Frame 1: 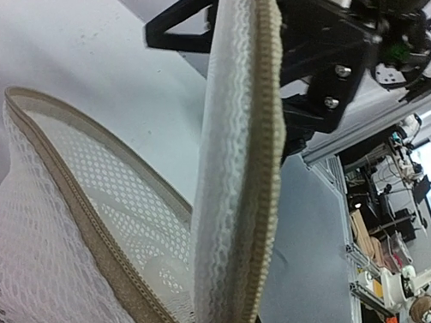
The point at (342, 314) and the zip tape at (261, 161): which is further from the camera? the point at (342, 314)
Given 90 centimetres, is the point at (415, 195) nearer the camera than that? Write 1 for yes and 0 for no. 0
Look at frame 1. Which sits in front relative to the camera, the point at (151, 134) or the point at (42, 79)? the point at (42, 79)
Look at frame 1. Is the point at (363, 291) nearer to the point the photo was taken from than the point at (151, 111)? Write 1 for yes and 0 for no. 0
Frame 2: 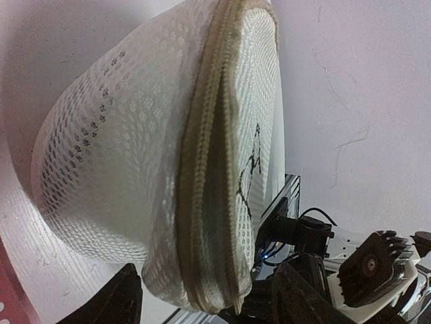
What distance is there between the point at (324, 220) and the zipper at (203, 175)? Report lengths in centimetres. 70.1 centimetres
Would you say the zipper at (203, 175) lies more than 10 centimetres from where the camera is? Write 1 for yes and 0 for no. 0
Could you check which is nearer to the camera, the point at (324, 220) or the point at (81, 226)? the point at (81, 226)
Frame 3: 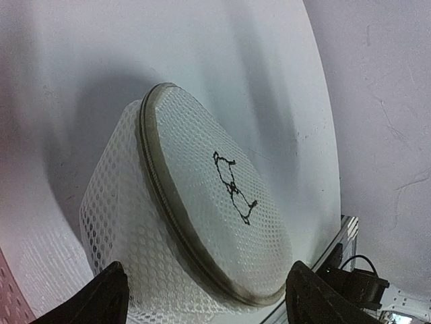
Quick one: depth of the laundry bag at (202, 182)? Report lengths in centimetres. 11.2 centimetres
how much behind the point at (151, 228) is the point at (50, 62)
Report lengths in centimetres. 6.7 centimetres
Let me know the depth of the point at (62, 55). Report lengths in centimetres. 15.6 centimetres
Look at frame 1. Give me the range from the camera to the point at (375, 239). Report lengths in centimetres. 238.6 centimetres
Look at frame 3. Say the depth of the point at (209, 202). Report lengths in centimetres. 10.8 centimetres
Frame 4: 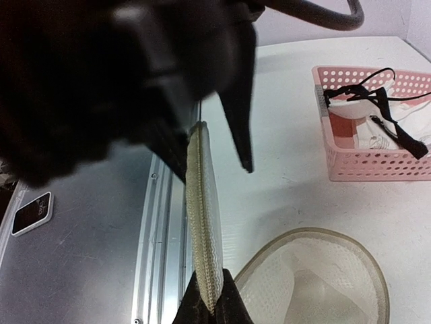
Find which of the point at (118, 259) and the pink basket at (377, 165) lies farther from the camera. the point at (118, 259)
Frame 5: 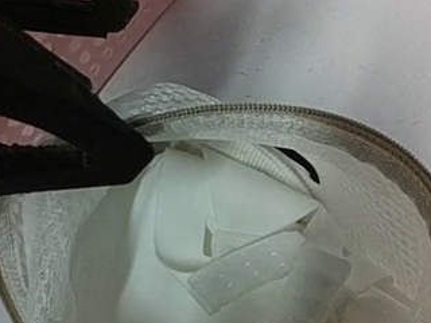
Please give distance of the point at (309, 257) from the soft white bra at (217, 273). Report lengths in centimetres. 3.4 centimetres
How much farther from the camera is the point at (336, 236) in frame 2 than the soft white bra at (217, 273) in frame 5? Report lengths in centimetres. 24.2 centimetres
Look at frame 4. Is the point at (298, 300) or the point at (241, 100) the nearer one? the point at (241, 100)
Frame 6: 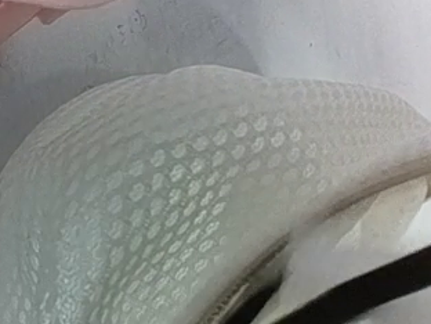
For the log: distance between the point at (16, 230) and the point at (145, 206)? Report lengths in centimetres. 3.9 centimetres
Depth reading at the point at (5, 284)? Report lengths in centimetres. 10.5 centimetres
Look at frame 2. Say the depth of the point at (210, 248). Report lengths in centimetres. 6.8 centimetres
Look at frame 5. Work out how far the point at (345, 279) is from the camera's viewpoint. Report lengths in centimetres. 16.0 centimetres
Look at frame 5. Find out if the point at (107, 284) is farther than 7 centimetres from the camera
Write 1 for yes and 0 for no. 1
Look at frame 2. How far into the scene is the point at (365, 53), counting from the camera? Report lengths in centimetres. 41.8 centimetres
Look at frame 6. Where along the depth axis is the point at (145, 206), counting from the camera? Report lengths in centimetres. 9.6 centimetres
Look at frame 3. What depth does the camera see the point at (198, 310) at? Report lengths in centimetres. 9.6 centimetres
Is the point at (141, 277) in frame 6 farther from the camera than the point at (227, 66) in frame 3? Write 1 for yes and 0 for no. 0
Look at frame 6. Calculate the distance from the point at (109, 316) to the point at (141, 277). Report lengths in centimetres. 1.0 centimetres
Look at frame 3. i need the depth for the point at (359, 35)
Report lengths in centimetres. 35.8 centimetres
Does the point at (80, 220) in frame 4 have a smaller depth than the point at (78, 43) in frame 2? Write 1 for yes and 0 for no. 0
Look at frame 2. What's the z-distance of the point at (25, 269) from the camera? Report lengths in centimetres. 13.1 centimetres
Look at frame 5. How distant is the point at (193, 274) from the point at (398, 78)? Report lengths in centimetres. 19.0 centimetres
